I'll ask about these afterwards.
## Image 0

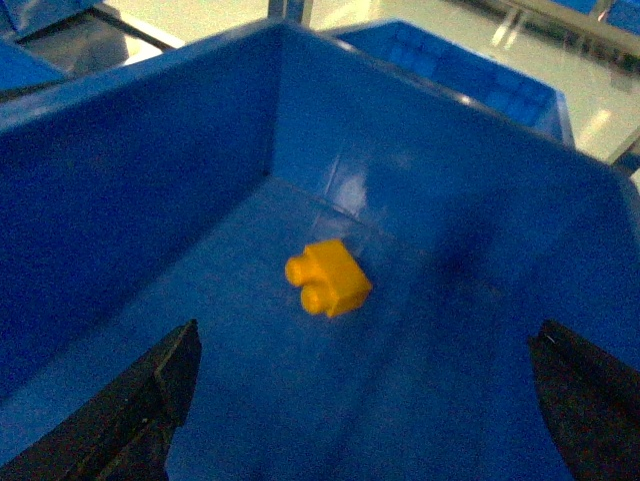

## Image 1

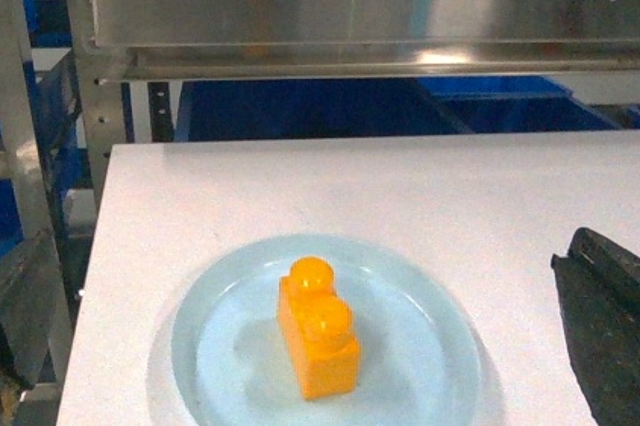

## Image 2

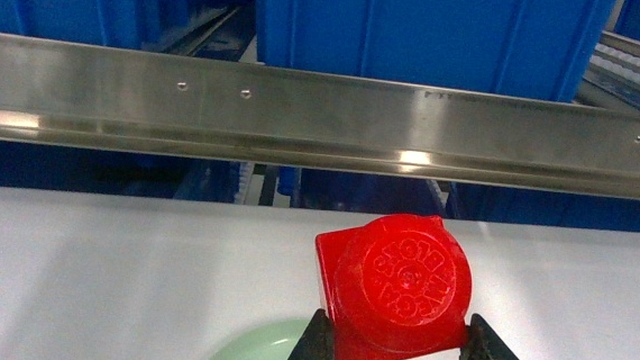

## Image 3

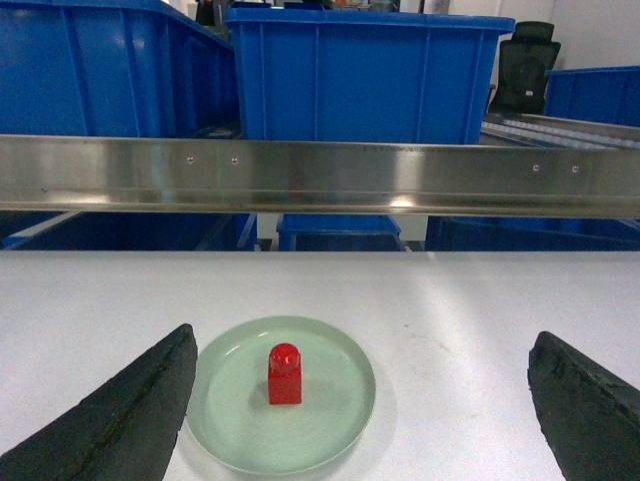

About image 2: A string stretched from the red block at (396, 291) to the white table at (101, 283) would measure 0.42m.
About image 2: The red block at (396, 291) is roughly 0.03m across.
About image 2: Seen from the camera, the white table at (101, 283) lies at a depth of 0.42m.
